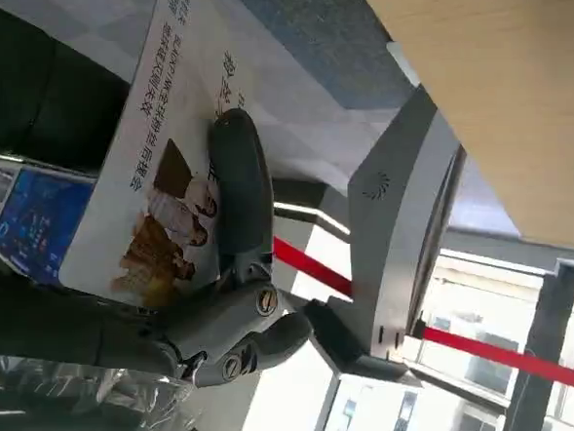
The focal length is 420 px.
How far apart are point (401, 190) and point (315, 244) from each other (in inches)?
75.78

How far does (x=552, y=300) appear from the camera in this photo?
301.4 centimetres

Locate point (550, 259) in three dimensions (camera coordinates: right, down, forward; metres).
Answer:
(1.688, 0.288, 2.925)

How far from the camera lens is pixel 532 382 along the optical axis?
286.0 centimetres

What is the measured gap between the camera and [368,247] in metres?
1.227

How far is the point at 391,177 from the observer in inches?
49.80

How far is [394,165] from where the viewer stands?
127.4cm

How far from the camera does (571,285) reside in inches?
117.13

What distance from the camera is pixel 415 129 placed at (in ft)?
4.207

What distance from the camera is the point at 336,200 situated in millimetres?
3275

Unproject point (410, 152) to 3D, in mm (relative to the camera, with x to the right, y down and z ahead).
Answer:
(351, -181, 1263)

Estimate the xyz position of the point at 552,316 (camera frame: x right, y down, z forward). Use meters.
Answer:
(1.740, 0.670, 2.991)

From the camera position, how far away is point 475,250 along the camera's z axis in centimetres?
317.2
